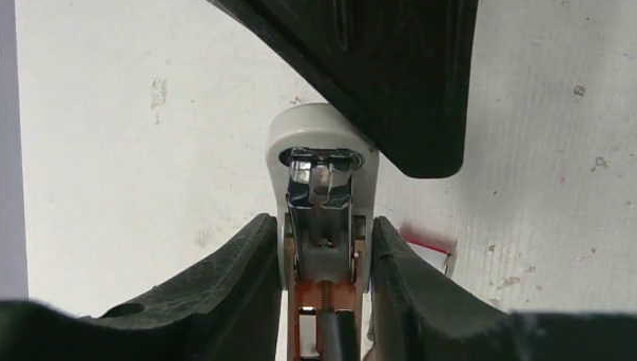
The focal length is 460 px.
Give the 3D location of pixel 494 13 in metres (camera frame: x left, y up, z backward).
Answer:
(-0.092, 0.088, -0.233)

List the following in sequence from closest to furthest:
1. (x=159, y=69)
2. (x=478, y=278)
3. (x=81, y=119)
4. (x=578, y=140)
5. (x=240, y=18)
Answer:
(x=240, y=18), (x=578, y=140), (x=478, y=278), (x=159, y=69), (x=81, y=119)

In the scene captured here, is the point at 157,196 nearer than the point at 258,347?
No

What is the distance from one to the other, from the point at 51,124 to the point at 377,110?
0.46 metres

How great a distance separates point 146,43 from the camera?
14.59 inches

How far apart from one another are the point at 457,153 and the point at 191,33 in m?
0.30

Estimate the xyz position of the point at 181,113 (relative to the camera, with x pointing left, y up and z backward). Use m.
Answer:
(0.106, 0.052, -0.361)

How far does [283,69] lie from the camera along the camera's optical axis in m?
0.31

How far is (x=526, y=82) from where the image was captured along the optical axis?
23.0 cm

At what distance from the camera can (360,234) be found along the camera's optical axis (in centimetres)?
11.6

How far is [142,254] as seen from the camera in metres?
0.41

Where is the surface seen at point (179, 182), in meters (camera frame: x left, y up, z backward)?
(0.111, -0.001, -0.373)

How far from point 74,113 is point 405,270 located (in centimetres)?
42.5

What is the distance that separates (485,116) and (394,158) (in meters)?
0.17

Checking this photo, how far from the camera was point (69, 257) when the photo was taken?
0.47 m

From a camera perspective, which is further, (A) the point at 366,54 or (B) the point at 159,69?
(B) the point at 159,69

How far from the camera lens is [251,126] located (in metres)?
0.33

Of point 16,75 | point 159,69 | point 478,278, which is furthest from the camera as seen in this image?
point 16,75

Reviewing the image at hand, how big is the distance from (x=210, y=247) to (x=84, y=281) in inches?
7.21

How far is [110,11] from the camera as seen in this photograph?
0.39 m

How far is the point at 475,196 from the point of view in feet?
0.83

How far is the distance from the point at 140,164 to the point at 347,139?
335mm

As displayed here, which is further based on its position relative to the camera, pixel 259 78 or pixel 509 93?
pixel 259 78
